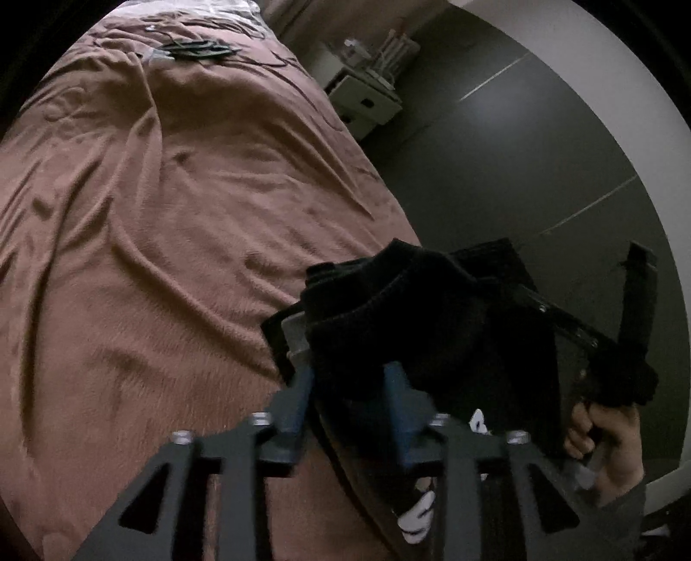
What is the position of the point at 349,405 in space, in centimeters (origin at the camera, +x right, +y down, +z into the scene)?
(0.1, 4.7, 11.1)

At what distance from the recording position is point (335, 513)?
138 mm

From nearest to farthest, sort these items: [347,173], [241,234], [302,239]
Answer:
[241,234]
[302,239]
[347,173]

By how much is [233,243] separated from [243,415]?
12.0cm

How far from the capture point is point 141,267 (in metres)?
0.13

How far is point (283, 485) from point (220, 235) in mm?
175

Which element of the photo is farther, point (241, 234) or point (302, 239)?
point (302, 239)

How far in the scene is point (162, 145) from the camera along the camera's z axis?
16.1 cm

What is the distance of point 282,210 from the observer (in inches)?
8.71

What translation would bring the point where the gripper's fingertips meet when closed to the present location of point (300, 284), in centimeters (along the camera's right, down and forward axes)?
(-3.6, -4.6, 7.5)

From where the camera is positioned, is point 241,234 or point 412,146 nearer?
point 241,234

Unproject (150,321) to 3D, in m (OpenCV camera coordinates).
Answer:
(-0.115, 0.013, 0.124)

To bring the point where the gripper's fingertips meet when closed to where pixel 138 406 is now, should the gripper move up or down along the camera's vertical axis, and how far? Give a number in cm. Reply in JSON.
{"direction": "down", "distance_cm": 2.3}

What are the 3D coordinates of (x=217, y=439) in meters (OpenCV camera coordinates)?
(-0.040, 0.043, 0.067)

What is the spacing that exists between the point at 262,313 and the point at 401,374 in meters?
0.11

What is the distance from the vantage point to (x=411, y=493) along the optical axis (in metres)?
0.10

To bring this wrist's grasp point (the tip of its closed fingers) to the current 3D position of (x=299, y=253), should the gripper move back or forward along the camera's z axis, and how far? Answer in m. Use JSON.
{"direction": "forward", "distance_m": 0.086}

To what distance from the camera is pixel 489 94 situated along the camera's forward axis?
0.77 meters

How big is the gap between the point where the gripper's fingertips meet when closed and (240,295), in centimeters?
8.9

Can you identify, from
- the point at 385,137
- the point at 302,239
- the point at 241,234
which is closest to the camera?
the point at 241,234

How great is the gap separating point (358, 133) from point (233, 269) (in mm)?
1224

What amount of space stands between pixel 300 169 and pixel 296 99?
0.11m

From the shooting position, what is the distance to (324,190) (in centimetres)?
27.0

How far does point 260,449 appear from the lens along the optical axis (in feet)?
0.22

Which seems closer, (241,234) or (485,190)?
(241,234)

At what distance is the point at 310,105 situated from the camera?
27.9 centimetres

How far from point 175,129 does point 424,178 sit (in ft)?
3.67
